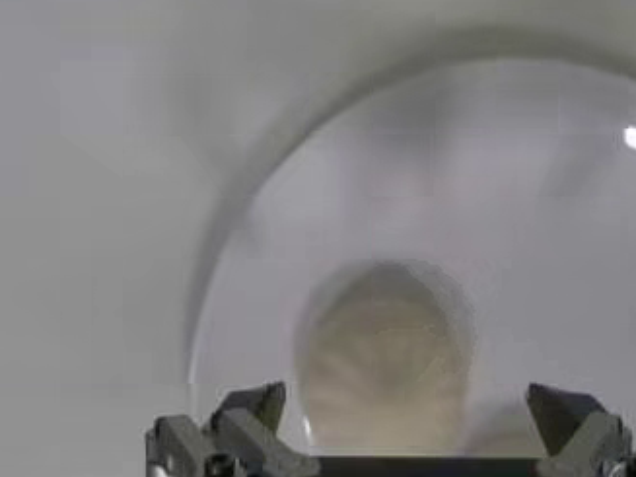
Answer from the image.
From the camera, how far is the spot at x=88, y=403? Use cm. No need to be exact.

Depth: 32 cm.

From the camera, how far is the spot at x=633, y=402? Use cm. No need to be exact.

Depth: 32 cm.

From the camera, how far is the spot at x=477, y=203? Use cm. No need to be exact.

Depth: 31 cm.

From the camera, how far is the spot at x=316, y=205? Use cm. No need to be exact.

Depth: 30 cm.

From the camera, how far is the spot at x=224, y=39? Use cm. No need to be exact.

Depth: 32 cm.

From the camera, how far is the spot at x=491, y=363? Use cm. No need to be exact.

Depth: 32 cm.

